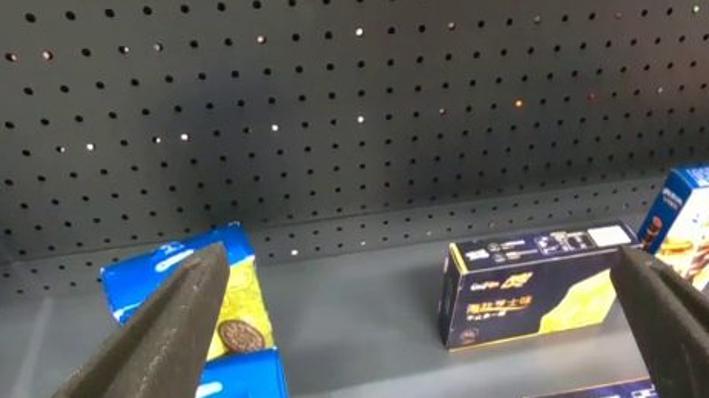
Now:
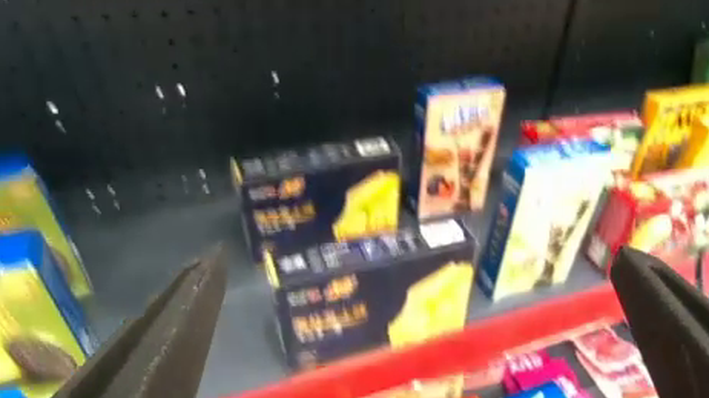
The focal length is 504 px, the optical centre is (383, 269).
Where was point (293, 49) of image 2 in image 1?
[508, 99]
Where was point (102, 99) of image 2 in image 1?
[298, 150]
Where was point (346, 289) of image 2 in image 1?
out of view
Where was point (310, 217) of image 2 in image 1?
[517, 300]
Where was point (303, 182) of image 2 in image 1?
[522, 268]
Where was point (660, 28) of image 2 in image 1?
out of view
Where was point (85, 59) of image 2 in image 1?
[290, 110]
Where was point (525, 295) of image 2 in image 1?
out of view
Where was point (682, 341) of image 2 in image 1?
on the gripper
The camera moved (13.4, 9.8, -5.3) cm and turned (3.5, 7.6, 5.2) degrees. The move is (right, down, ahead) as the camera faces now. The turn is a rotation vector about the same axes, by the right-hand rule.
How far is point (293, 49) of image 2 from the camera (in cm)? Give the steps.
Same point in image 1: (508, 99)
Lens distortion: small
With the camera's turn undone = (508, 99) rotated by (-3.5, -7.6, -5.2) degrees = (424, 129)
Disparity in x = 424 - 293 = 131 px
Pixels from centre = 424 - 383 = 41 px
Depth = (focal length * move right - pixels from centre * move ahead) / disparity = (504 * 13.4 - 41 * (-5.3)) / 131 = (6753.6 - (-217.3)) / 131 = 6970.9 / 131 = 53.2 cm
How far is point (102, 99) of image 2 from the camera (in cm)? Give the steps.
Same point in image 1: (298, 150)
Lens distortion: small
With the camera's turn undone = (298, 150) rotated by (-3.5, -7.6, -5.2) degrees = (219, 190)
Disparity in x = 219 - 102 = 117 px
Pixels from centre = 219 - 383 = -164 px
Depth = (focal length * move right - pixels from centre * move ahead) / disparity = (504 * 13.4 - (-164) * (-5.3)) / 117 = (6753.6 - 869.2) / 117 = 5884.4 / 117 = 50.3 cm
